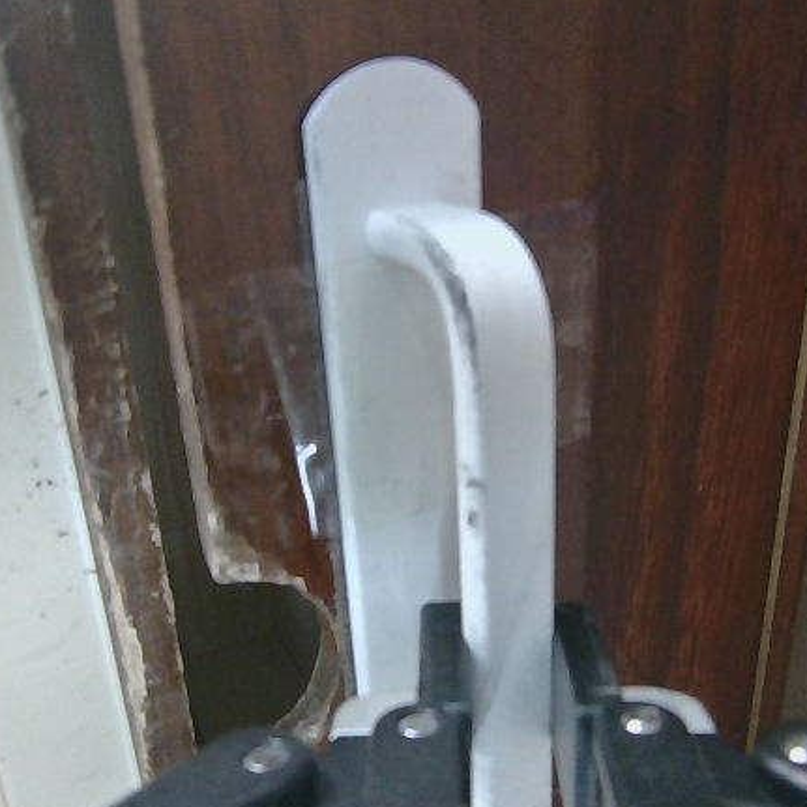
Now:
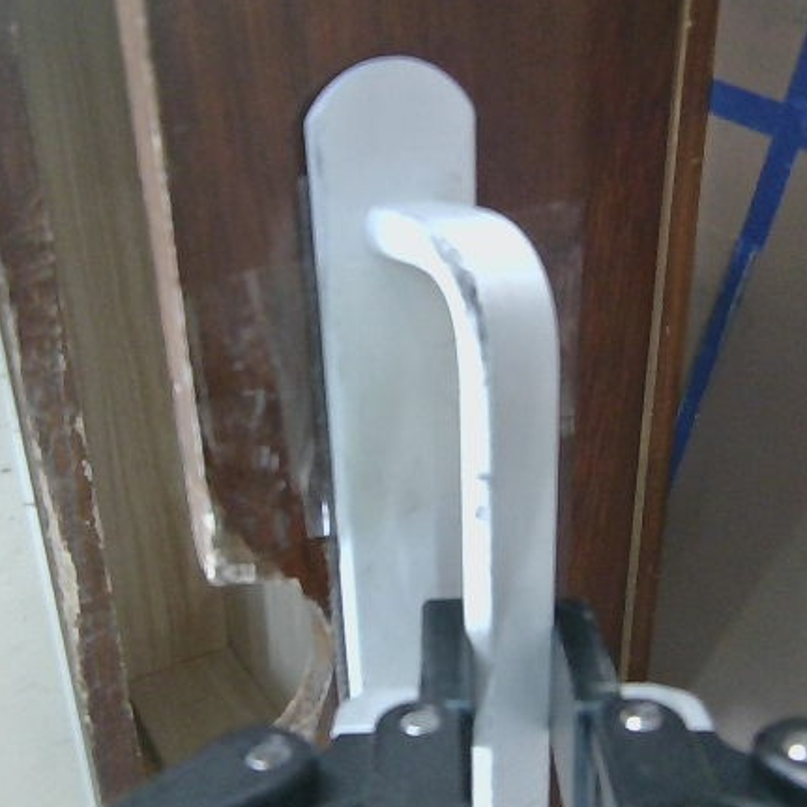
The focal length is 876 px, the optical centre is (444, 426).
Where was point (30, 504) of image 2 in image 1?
[91, 572]
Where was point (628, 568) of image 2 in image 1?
[761, 624]
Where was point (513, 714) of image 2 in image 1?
moved
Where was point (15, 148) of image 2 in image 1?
[71, 158]
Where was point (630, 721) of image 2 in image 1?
on the gripper
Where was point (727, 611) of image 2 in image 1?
out of view
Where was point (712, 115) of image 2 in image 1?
out of view
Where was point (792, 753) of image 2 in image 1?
on the gripper
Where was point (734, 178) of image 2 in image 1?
out of view
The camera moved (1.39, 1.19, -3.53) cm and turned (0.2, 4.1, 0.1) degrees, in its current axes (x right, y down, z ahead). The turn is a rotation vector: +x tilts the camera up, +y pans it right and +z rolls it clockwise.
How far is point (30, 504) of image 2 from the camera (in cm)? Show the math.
Same point in image 1: (91, 572)
Lens distortion: small
With the camera's turn undone = (91, 572) rotated by (-0.2, -4.1, -0.1) degrees = (16, 581)
Shift in y = 581 - 504 = 77 px
Pixels from centre = 581 - 426 = 155 px
Depth = (focal length * move down - pixels from centre * move ahead) / shift = (876 * 1.19 - 155 * (-3.53)) / 77 = (1042.44 - (-547.15)) / 77 = 1589.59 / 77 = 20.6 cm
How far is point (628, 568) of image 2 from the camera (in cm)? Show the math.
Same point in image 1: (761, 624)
Lens distortion: small
With the camera's turn undone = (761, 624) rotated by (-0.2, -4.1, -0.1) degrees = (692, 622)
Shift in x = 692 - 628 = 64 px
Pixels from centre = 692 - 444 = 248 px
Depth = (focal length * move right - pixels from centre * move ahead) / shift = (876 * 1.39 - 248 * (-3.53)) / 64 = (1217.64 - (-875.44)) / 64 = 2093.08 / 64 = 32.7 cm
